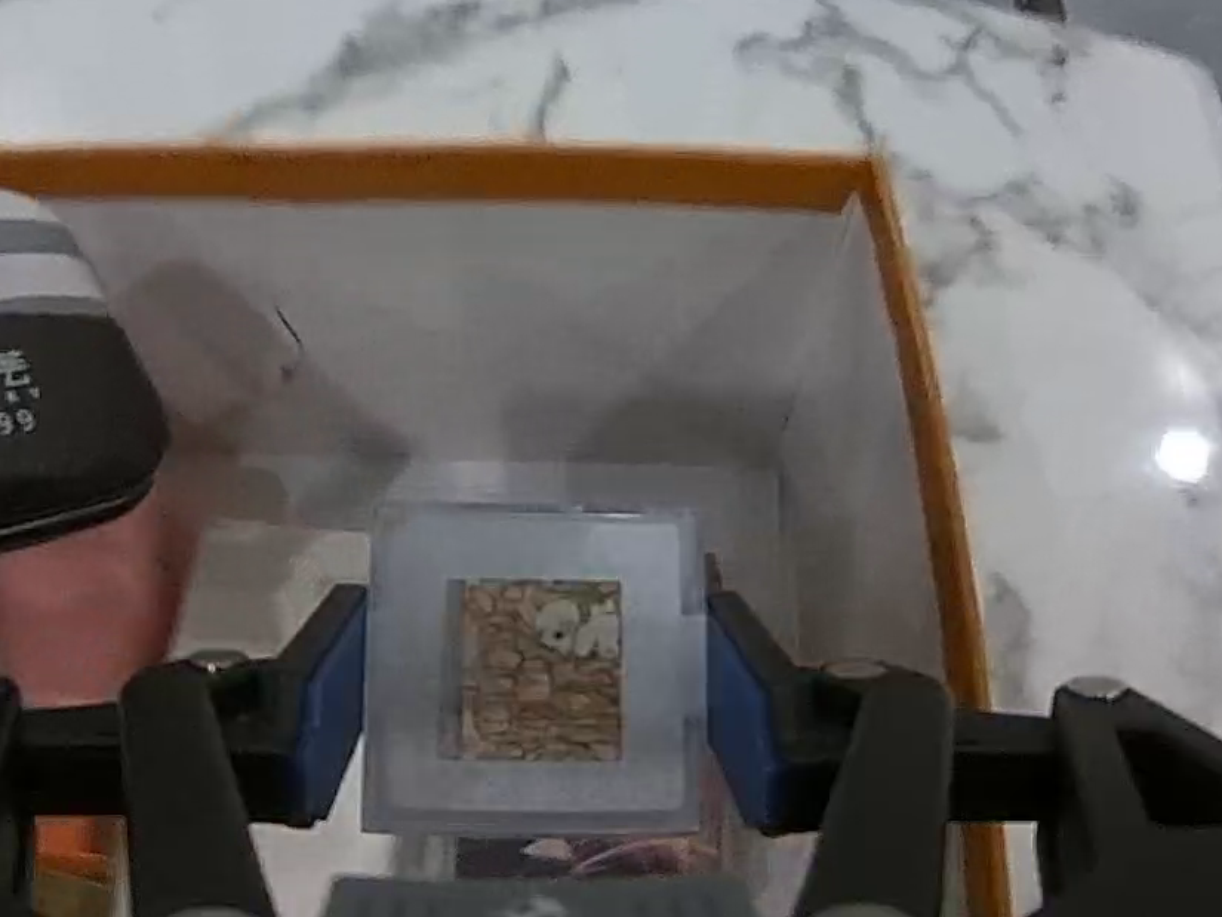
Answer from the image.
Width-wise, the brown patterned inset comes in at 1.9 cm.
